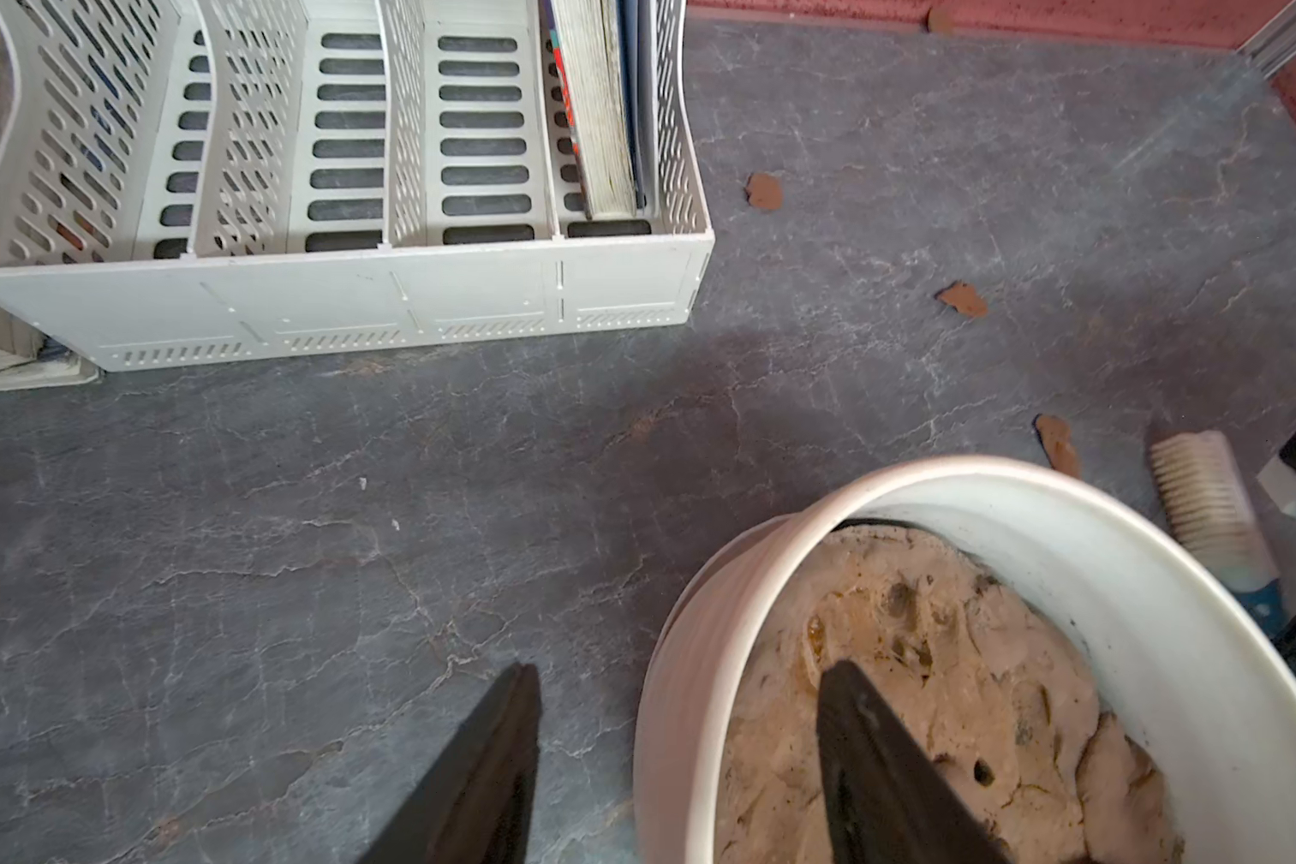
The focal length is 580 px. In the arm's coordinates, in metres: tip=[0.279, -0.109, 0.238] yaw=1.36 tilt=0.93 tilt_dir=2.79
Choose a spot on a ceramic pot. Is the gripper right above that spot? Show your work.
Ceramic pot: at (978, 468)
Going straight down, the gripper lands at: (601, 671)
Offset right in the image ≈ 0.110 m
Offset up in the image ≈ 0.057 m
Image right, in the arm's axes = (cos(yaw), sin(yaw)) = (cos(1.36), sin(1.36)) = (0.209, 0.978)
Image up, in the arm's axes = (-sin(yaw), cos(yaw)) = (-0.978, 0.209)
Move = offset right × image right + offset up × image up = 0.110 × (0.209, 0.978) + 0.057 × (-0.978, 0.209) = (-0.033, 0.119) m
New position = tip + move = (0.279, -0.109) + (-0.033, 0.119) = (0.246, 0.010) m
Distance to move = √((-0.033)² + 0.119²) = 0.123 m
Lined up (within 0.02 m)? 0.123 ≥ 0.02, so no
